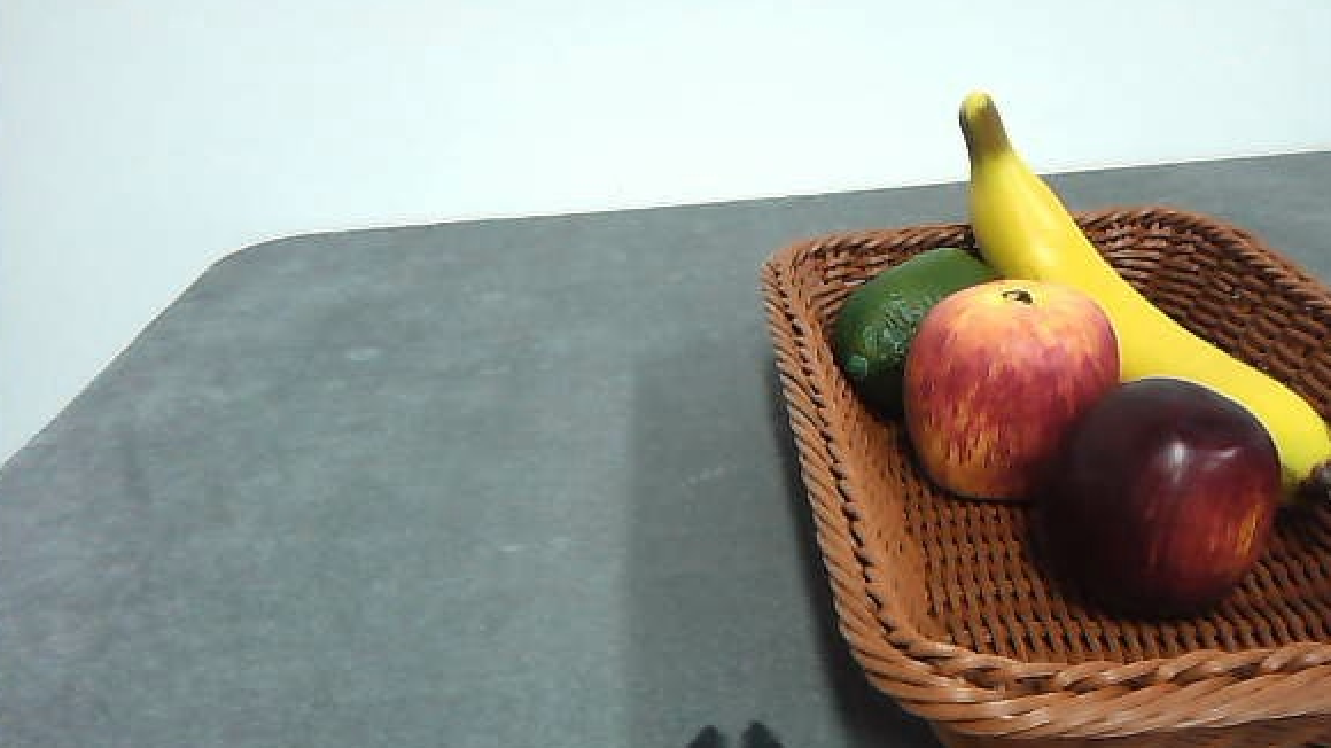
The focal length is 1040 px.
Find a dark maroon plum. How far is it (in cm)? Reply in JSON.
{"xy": [1162, 492], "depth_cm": 27.4}
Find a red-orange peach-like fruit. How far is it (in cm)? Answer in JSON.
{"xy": [1008, 384], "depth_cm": 32.1}
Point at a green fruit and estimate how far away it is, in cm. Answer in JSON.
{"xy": [898, 317], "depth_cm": 38.5}
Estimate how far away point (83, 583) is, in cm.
36.5
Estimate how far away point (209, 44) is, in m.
0.63
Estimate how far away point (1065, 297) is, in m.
0.34
